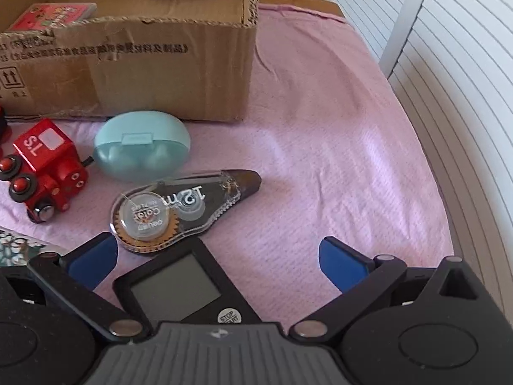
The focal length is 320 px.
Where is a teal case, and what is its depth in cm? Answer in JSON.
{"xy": [137, 146], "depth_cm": 17.2}
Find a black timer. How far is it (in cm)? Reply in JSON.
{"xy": [182, 285], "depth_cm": 14.2}
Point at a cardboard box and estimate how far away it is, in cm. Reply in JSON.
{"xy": [177, 55], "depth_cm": 16.5}
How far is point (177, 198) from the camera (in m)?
0.167
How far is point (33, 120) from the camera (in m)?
0.209
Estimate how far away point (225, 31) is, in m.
0.152
